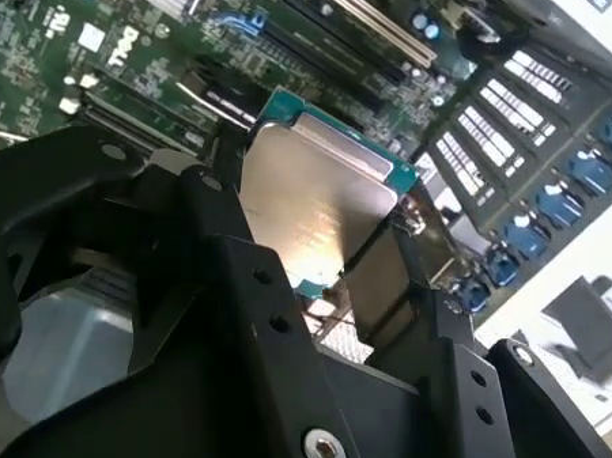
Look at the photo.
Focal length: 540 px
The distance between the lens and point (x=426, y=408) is 9 cm.
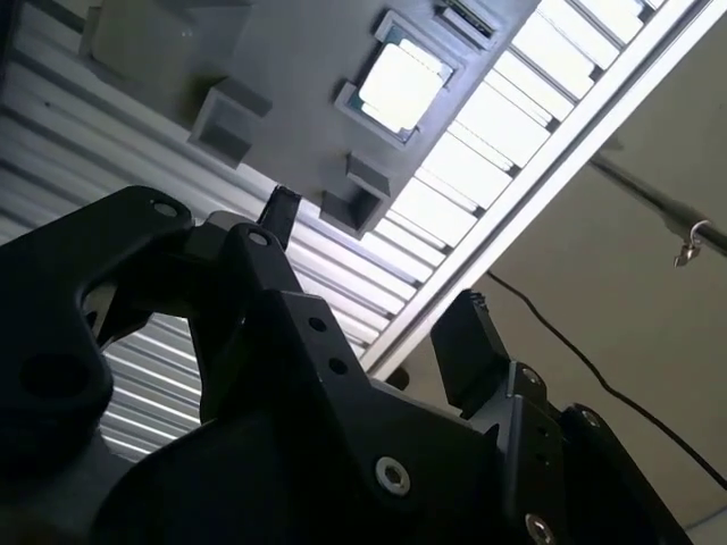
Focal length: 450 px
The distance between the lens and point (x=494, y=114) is 31 cm.
